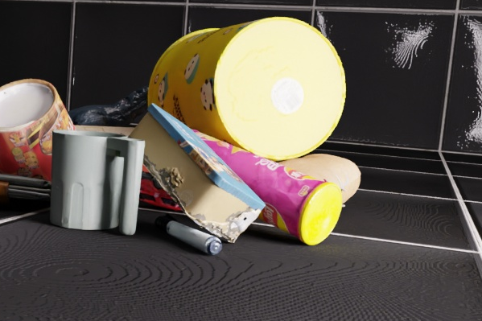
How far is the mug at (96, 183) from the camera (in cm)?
81.1
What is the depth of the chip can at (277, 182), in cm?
85.9
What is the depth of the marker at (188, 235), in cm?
76.8
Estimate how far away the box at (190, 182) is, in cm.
81.2
